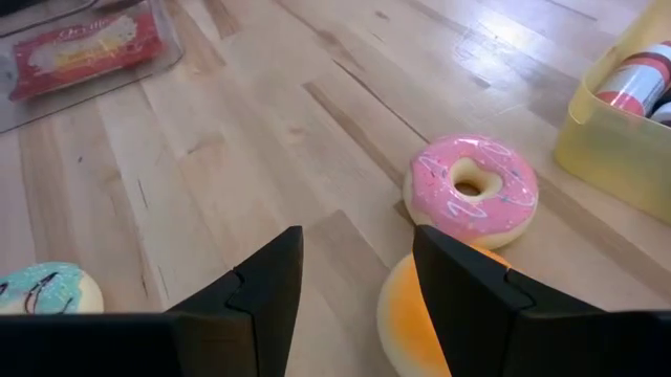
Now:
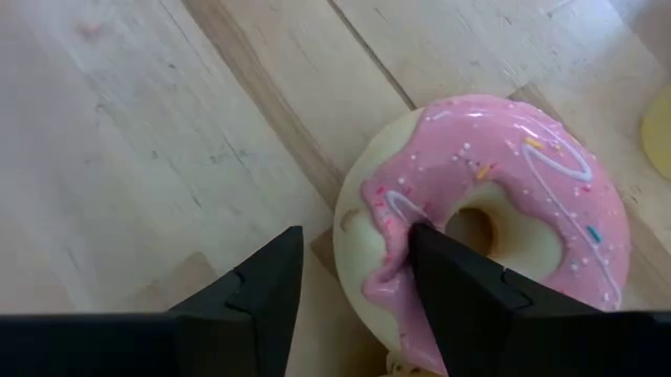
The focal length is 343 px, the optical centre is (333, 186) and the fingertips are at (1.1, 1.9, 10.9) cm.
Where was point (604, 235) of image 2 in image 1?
[520, 173]
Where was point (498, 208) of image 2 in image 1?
[475, 174]
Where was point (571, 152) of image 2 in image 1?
[500, 147]
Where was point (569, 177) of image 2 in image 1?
[501, 155]
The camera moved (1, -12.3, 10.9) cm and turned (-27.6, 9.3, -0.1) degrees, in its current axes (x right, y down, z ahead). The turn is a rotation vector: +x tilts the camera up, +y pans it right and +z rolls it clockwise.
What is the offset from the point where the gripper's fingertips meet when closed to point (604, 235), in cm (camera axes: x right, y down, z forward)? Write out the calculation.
Match in image 1: (520, 173)
Lens distortion: small
Corrected for the turn = (520, 173) rotated by (27.6, -9.3, 0.1) degrees = (473, -2)
Parallax in y = -2 - 235 = -237 px
Pixels from centre = -2 - 186 = -188 px
Depth = (focal length * move down - pixels from centre * move ahead) / parallax = (343 * (-12.3) - (-188) * 10.9) / (-237) = (-4218.9 - (-2049.2)) / (-237) = -2169.7 / (-237) = 9.2 cm
Right of the camera = (x - centre x) * depth / focal length = (604 - 333) * 9.2 / 343 = 7.3 cm
Down from the camera = (y - centre y) * depth / focal length = (235 - 186) * 9.2 / 343 = 1.3 cm
Offset = (right, down, depth) - fingertips = (7.3, 1.3, 9.2) - (1.1, 1.9, 10.9) = (6.2, -0.6, -1.7) cm
Between the fingers? no
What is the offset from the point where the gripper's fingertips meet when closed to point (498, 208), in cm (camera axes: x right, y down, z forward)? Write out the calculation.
Match in image 1: (475, 174)
Lens distortion: small
Corrected for the turn = (475, 174) rotated by (27.6, -9.3, 0.1) degrees = (428, -3)
Parallax in y = -3 - 208 = -211 px
Pixels from centre = -3 - 186 = -189 px
Depth = (focal length * move down - pixels from centre * move ahead) / parallax = (343 * (-12.3) - (-189) * 10.9) / (-211) = (-4218.9 - (-2060.1)) / (-211) = -2158.8 / (-211) = 10.2 cm
Right of the camera = (x - centre x) * depth / focal length = (498 - 333) * 10.2 / 343 = 4.9 cm
Down from the camera = (y - centre y) * depth / focal length = (208 - 186) * 10.2 / 343 = 0.7 cm
Offset = (right, down, depth) - fingertips = (4.9, 0.7, 10.2) - (1.1, 1.9, 10.9) = (3.8, -1.2, -0.7) cm
Between the fingers? maybe
